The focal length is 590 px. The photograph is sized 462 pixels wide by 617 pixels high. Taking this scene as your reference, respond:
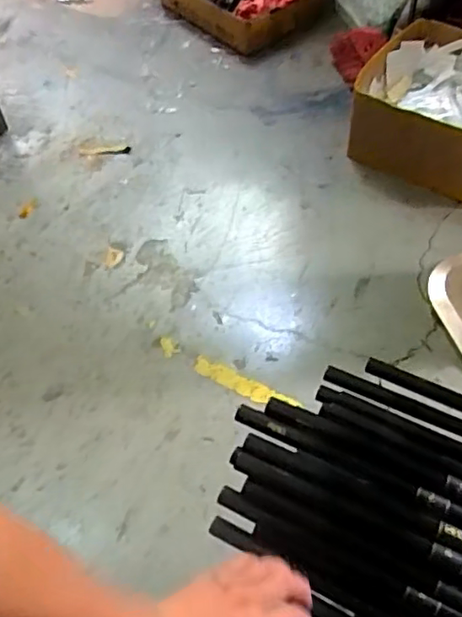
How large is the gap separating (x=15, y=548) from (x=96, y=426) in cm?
88.7

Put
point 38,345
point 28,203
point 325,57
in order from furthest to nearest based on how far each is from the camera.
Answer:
point 325,57 → point 28,203 → point 38,345

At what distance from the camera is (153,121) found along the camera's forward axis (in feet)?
5.864

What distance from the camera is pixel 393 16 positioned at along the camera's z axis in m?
1.685

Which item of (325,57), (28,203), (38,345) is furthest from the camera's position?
(325,57)

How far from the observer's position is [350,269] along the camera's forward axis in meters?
1.406

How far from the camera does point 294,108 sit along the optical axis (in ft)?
5.695

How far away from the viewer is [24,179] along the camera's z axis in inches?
65.46

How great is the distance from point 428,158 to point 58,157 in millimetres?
1024

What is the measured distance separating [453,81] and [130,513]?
4.429ft

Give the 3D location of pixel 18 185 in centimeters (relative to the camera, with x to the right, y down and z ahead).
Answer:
(-58.4, -33.9, 165.4)

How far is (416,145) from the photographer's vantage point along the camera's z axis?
149.6 centimetres

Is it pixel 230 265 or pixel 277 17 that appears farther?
pixel 277 17

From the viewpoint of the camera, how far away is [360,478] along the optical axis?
565mm

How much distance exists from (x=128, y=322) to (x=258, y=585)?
959mm

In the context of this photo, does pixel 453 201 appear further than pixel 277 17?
No

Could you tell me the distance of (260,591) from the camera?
0.472 metres

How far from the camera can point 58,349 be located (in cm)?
137.0

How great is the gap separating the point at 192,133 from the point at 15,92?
577mm

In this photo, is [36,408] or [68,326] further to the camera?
[68,326]

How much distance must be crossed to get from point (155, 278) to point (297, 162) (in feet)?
1.723

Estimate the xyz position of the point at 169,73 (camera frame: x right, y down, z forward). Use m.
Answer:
(-0.191, -0.725, 1.841)

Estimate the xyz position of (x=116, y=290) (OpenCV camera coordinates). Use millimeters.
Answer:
(-273, -42, 1417)
